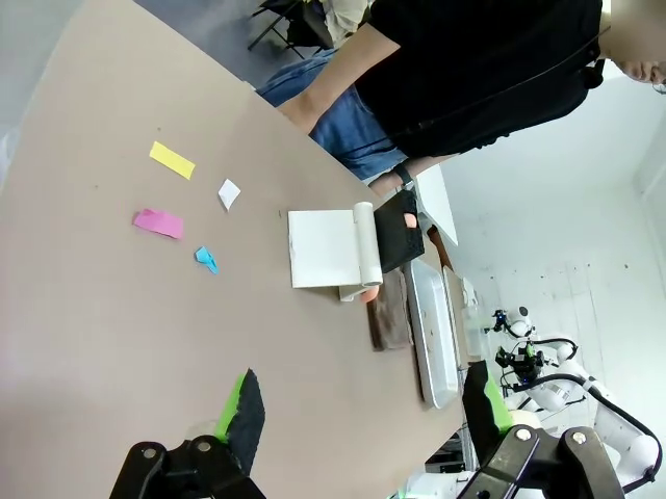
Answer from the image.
distance from camera to point x=373, y=219? Answer in centimetres. Format: JSON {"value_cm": 48.4}
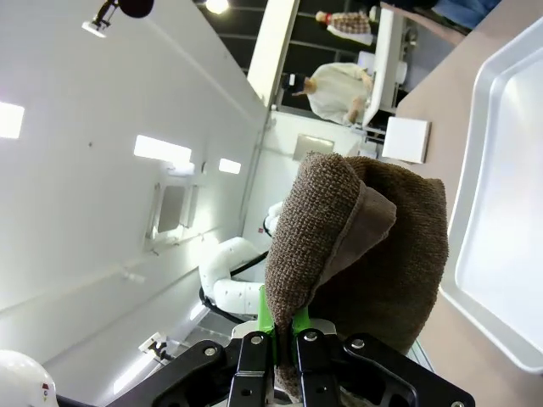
distance from camera to point x=33, y=152? Answer in centimetres. Format: JSON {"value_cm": 137.4}
